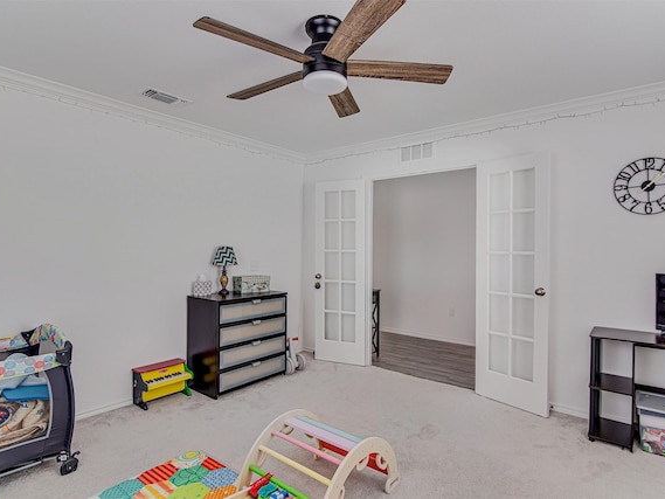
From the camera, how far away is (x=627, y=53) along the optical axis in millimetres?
2280

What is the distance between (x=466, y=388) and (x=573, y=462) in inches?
50.9

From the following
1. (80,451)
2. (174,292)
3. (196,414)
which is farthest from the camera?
(174,292)

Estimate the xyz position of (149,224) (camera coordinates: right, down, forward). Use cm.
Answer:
(-162, -22, 347)

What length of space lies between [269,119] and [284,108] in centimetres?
35

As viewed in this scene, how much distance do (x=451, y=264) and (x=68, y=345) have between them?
4.65 meters

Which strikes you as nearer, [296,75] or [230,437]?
[296,75]

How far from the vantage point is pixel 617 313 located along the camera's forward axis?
287 centimetres

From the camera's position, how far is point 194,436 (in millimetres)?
2748

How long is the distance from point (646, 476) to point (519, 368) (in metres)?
1.10

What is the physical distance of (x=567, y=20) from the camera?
196 cm

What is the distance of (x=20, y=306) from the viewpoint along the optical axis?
2.79 metres

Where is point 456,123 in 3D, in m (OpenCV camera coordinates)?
(1.18, -1.20, 3.63)

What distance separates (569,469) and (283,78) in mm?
2855

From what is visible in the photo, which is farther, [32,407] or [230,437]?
[230,437]

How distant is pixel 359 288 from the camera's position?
4391mm

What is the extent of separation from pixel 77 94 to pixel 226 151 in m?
1.37

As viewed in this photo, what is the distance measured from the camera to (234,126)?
3800 mm

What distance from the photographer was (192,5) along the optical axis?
192cm

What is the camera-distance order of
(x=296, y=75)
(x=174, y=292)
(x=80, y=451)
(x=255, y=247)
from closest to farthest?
(x=296, y=75) < (x=80, y=451) < (x=174, y=292) < (x=255, y=247)

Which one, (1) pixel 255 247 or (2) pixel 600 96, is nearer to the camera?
(2) pixel 600 96

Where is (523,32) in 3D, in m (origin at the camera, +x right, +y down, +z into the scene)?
(1.04, -1.19, 2.08)

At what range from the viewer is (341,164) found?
465 cm
